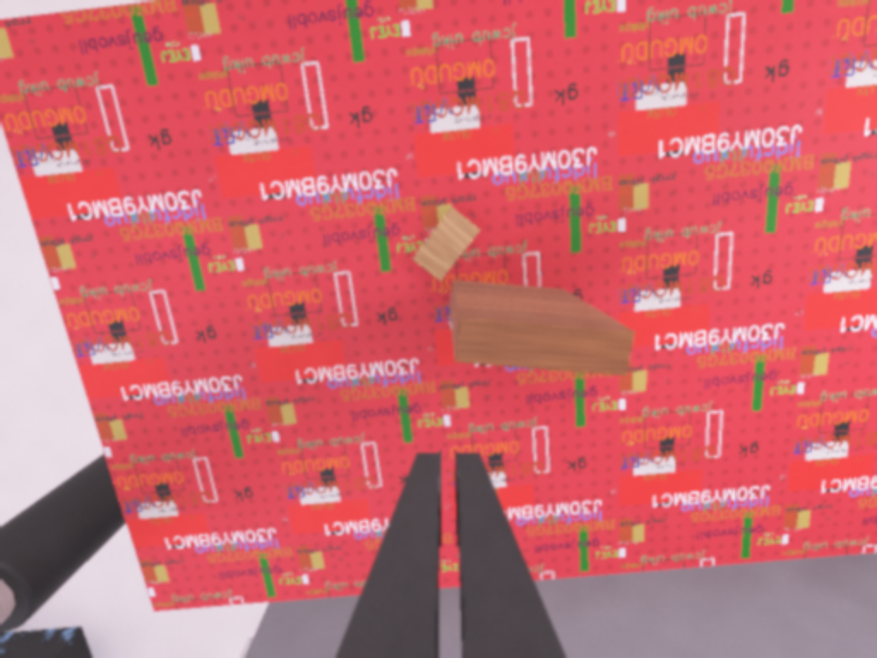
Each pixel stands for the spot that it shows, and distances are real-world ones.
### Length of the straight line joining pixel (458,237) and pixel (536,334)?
15 cm

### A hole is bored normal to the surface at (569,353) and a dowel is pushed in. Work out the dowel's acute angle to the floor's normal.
0 degrees

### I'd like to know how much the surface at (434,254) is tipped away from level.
0 degrees

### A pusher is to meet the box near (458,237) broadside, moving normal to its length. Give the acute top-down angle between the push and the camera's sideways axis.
37 degrees

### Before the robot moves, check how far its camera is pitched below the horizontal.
76 degrees

